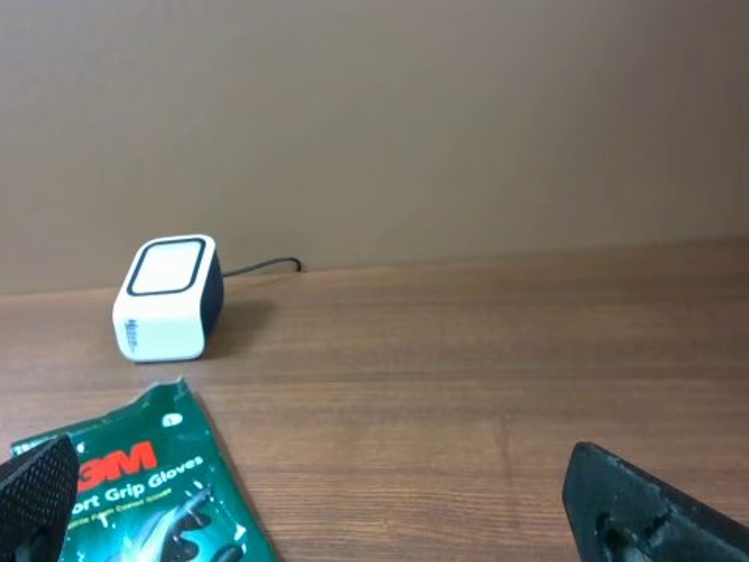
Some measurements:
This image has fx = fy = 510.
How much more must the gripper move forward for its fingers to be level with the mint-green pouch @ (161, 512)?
0.147 meters
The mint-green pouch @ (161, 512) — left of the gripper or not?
yep
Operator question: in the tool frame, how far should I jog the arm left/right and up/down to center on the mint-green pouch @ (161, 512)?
left by 0.098 meters and down by 0.185 meters
